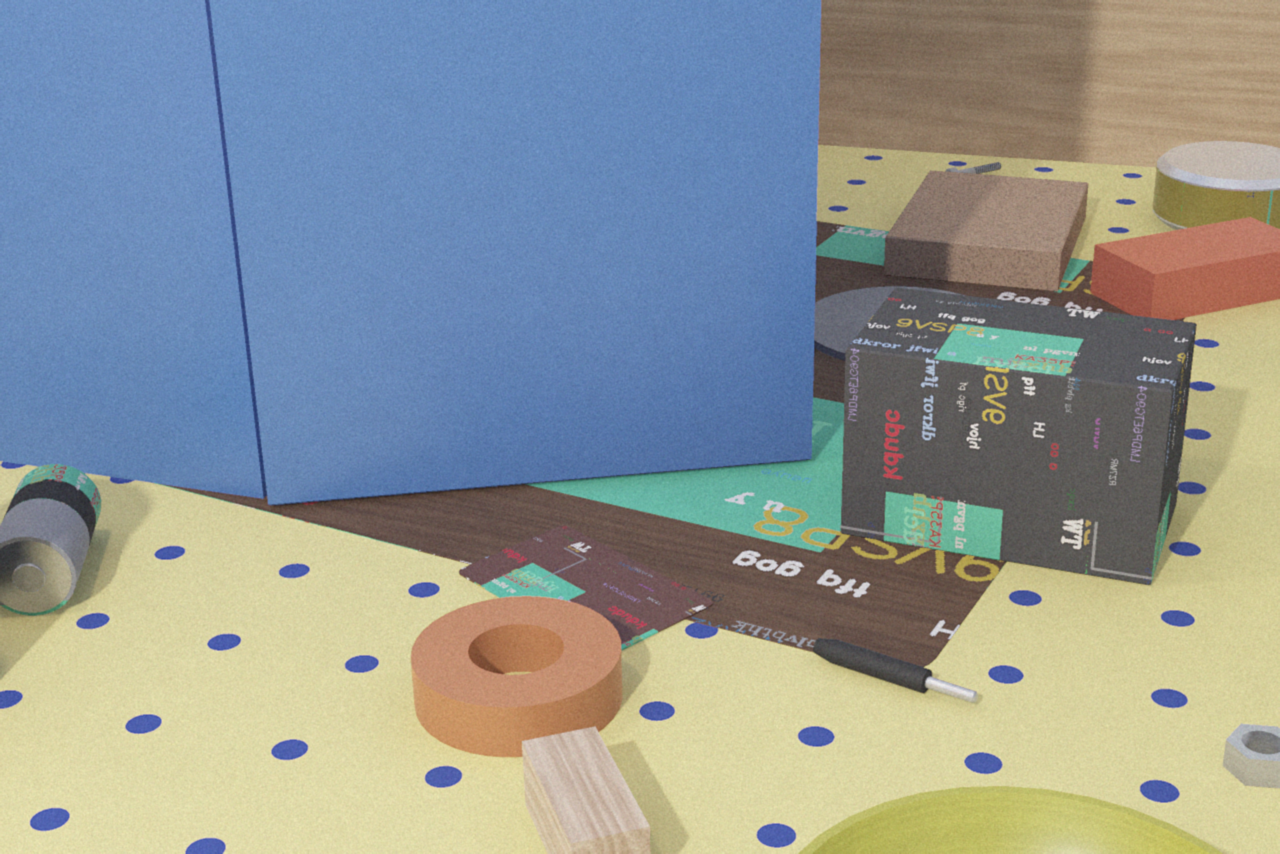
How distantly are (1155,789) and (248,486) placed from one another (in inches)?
15.08

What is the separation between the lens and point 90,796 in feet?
1.893

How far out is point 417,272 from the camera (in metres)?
0.719

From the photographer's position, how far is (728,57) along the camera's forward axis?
0.702 metres

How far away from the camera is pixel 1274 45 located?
4.134ft

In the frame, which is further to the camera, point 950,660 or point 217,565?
point 217,565

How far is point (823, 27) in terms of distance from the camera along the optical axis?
1350mm

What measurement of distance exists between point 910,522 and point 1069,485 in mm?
64

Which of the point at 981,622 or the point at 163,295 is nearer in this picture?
the point at 981,622

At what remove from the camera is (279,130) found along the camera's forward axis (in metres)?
0.688

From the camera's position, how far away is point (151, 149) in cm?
71.0

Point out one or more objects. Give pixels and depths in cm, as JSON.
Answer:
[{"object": "block", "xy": [1190, 269], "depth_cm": 91.3}, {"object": "can", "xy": [1217, 184], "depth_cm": 101.6}]

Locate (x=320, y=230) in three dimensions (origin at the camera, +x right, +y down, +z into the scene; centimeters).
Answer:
(-12.2, -7.5, 70.6)

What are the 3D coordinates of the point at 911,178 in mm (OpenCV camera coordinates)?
(168, -154, 1145)

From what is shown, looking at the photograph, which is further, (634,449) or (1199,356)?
(1199,356)

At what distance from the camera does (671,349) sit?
29.46 inches

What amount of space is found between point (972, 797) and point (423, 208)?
1.062ft

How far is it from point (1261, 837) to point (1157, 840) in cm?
7.1
